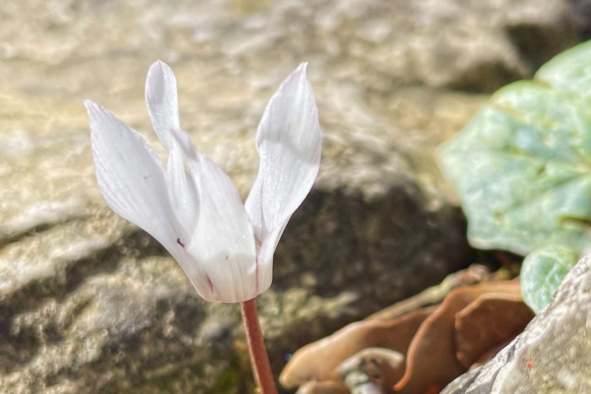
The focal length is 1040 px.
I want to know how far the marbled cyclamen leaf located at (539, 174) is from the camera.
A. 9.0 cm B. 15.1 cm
B
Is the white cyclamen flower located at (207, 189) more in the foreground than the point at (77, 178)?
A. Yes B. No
A
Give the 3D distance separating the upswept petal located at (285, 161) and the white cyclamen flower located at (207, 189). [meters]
0.010 m
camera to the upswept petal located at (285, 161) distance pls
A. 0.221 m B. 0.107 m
B
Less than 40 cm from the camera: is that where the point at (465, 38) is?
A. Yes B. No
A
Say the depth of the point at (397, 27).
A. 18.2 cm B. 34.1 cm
A
